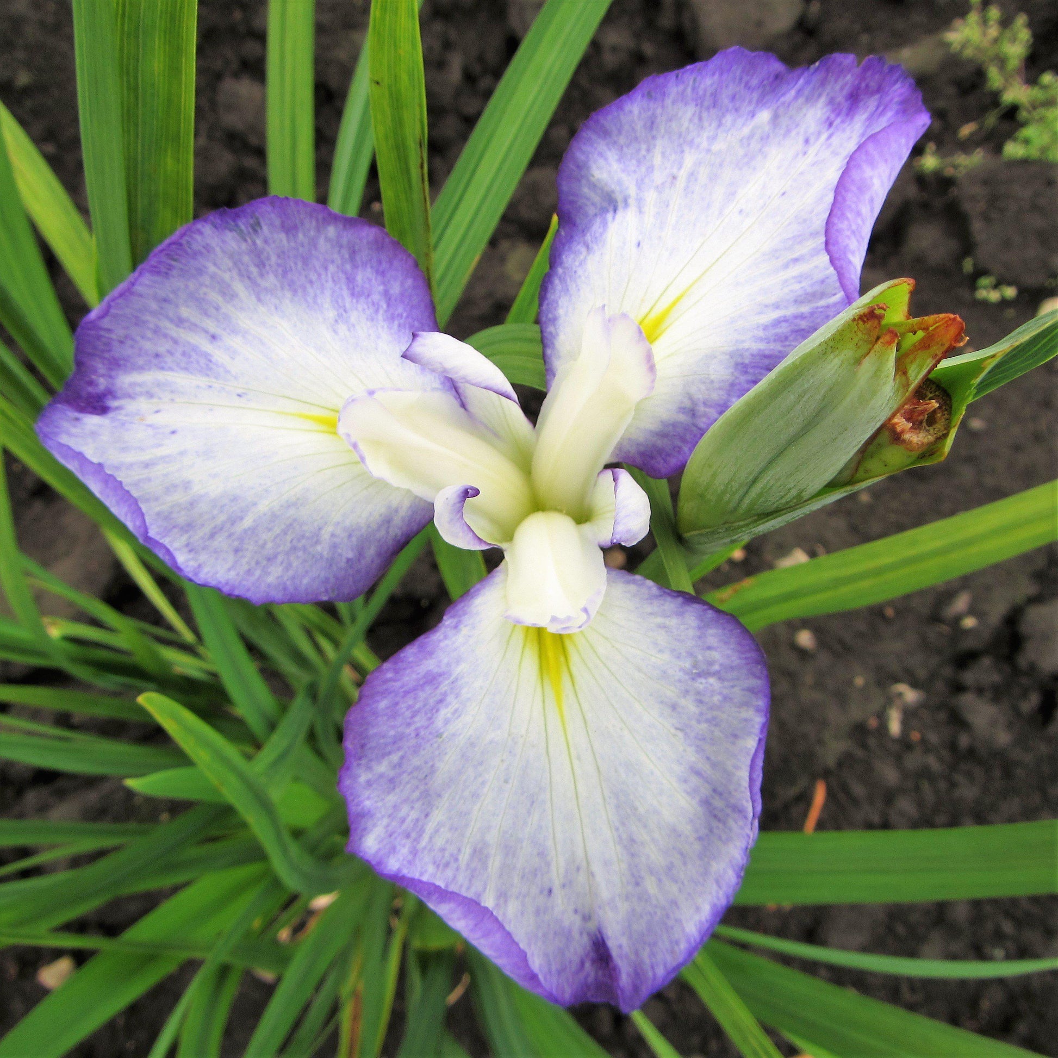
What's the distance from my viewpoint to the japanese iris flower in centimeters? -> 16.0
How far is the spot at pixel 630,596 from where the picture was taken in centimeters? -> 15.8
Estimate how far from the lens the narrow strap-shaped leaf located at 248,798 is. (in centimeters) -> 17.3
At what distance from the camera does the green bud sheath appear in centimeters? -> 12.8
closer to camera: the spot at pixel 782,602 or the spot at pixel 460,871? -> spot at pixel 460,871
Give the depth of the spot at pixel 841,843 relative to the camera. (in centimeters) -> 21.0
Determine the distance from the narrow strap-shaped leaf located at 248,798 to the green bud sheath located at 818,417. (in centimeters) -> 11.6
